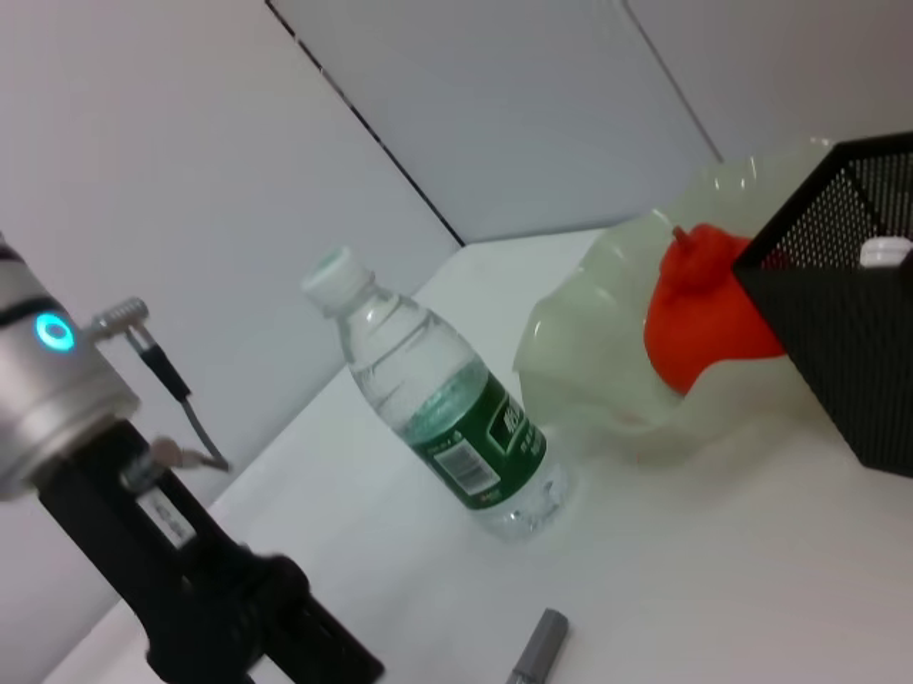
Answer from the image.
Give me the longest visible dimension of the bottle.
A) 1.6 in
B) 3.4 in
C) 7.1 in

C) 7.1 in

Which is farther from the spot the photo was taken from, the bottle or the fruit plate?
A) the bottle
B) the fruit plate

B) the fruit plate

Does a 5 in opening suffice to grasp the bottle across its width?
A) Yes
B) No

A) Yes

